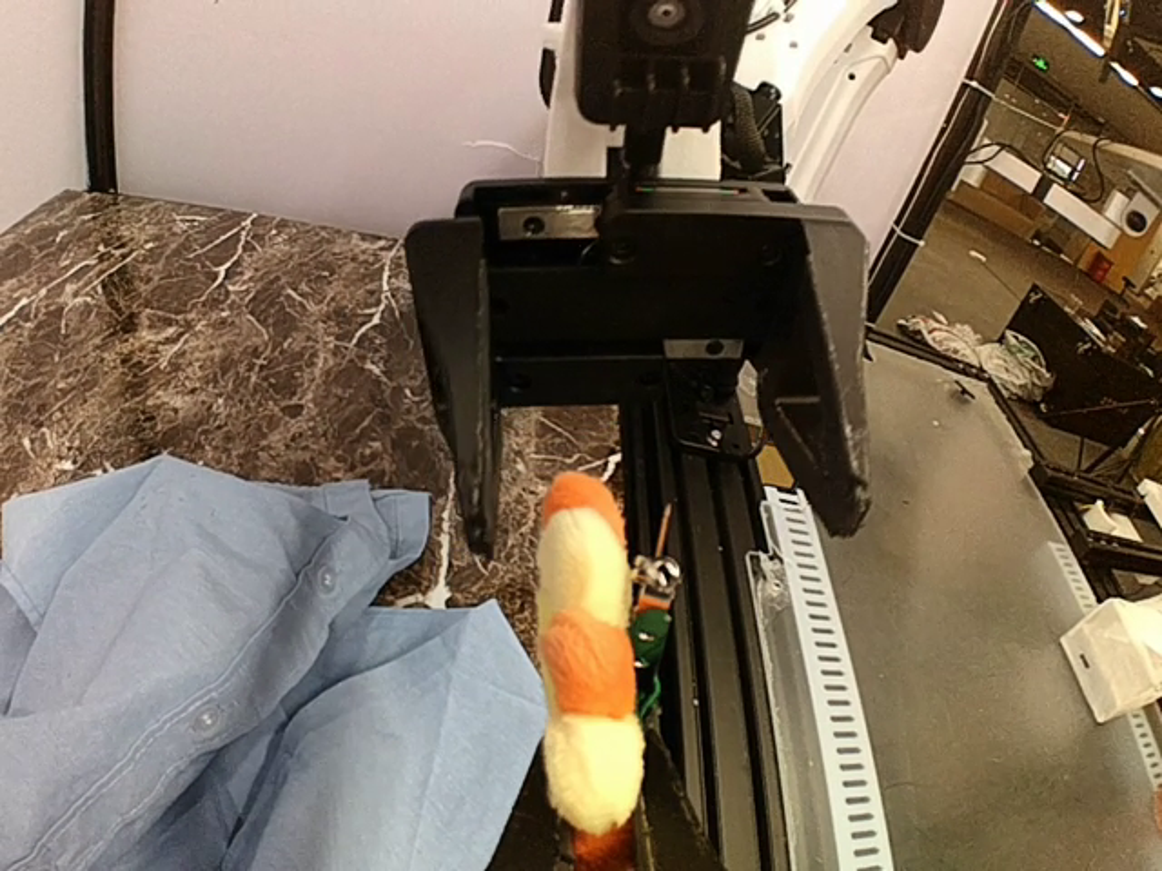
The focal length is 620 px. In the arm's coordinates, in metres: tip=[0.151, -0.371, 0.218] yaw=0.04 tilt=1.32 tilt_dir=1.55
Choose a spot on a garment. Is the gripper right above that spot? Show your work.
Garment: at (211, 706)
Going straight down, the gripper lands at: (585, 762)
Error right in the image ≈ -0.102 m
Error up in the image ≈ 0.037 m
Image right, in the arm's axes = (cos(yaw), sin(yaw)) = (cos(0.04), sin(0.04)) = (0.999, 0.040)
Image up, in the arm's axes = (-sin(yaw), cos(yaw)) = (-0.040, 0.999)
Move = error right × image right + error up × image up = -0.102 × (0.999, 0.040) + 0.037 × (-0.040, 0.999) = (-0.103, 0.033) m
Target = tip + move = (0.151, -0.371) + (-0.103, 0.033) = (0.048, -0.338) m
Length of the move = √((-0.103)² + 0.033²) = 0.108 m
Lined up (within 0.02 m)? 0.108 ≥ 0.02, so no
